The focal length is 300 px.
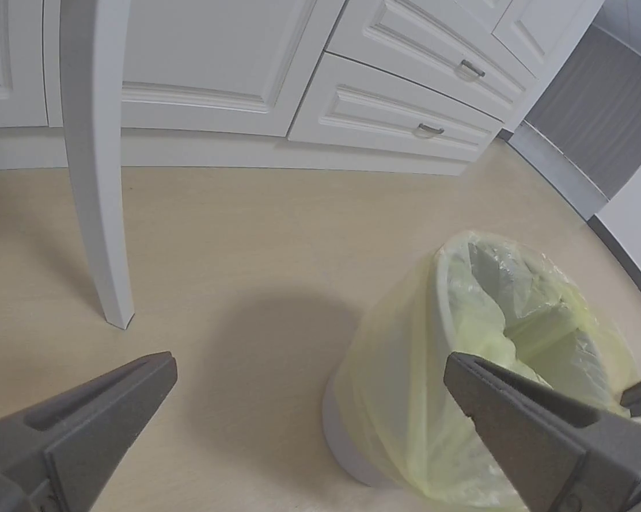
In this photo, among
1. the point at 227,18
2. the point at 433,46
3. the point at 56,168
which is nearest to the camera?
the point at 227,18

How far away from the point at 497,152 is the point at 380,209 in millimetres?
1604

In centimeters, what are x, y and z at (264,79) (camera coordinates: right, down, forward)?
(-8.9, -27.7, 41.5)

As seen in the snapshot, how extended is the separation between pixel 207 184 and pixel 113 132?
372 millimetres

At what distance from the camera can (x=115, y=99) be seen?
0.13 meters

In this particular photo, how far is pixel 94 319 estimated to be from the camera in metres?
0.29

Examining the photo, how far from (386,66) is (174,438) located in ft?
2.12

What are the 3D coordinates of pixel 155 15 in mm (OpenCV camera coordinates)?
(-206, -291, 265)

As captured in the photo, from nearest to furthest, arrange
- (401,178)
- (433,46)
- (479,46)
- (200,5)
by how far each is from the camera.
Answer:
1. (200,5)
2. (433,46)
3. (479,46)
4. (401,178)

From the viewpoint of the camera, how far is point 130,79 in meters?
0.32

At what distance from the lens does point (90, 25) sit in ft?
0.28

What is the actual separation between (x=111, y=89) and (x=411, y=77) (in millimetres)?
587

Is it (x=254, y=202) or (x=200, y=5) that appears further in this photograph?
(x=254, y=202)

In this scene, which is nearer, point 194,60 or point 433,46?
point 194,60

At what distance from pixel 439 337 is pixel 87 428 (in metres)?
0.18

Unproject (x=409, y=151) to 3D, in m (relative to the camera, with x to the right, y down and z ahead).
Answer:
(0.242, -0.278, 0.760)

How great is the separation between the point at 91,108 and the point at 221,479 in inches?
13.05

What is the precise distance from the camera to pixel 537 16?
1.680 ft

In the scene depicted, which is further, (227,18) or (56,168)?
(56,168)

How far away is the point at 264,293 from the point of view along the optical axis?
41.7 cm

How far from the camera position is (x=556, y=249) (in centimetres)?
108.7

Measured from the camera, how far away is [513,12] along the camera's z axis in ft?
1.57

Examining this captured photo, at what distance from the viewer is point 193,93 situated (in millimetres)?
384
